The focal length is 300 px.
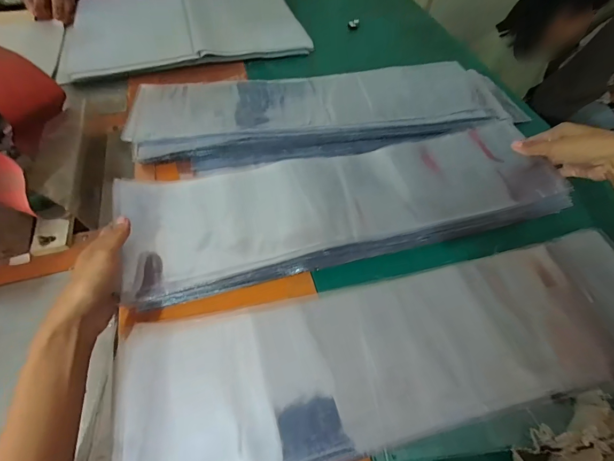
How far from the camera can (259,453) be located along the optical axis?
270mm

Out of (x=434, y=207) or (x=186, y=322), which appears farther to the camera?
(x=434, y=207)

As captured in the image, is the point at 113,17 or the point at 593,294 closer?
the point at 593,294

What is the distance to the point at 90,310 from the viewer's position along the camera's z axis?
0.266 meters

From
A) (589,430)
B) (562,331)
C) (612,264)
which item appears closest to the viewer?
(589,430)

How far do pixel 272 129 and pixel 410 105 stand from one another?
240 millimetres

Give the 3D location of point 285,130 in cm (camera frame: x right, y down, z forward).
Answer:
(-3.4, -15.5, 46.7)

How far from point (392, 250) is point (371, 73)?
33.3 centimetres

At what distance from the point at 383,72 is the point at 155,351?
0.534 meters

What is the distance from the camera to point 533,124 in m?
0.523

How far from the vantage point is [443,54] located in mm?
795

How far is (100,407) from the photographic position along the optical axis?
0.292 meters

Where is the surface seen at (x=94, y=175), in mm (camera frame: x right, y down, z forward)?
(-311, -81, 442)

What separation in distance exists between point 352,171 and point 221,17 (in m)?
0.553

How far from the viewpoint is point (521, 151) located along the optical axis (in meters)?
0.405

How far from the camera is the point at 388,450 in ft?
0.919

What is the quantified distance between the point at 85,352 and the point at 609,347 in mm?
512

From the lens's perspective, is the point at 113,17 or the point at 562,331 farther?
the point at 113,17

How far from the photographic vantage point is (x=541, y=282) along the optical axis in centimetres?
35.5

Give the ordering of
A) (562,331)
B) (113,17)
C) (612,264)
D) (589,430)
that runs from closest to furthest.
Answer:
(589,430), (562,331), (612,264), (113,17)

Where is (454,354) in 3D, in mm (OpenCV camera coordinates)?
(154, 130, 315)

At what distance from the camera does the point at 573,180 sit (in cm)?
39.4

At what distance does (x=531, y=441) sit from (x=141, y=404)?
0.355 meters
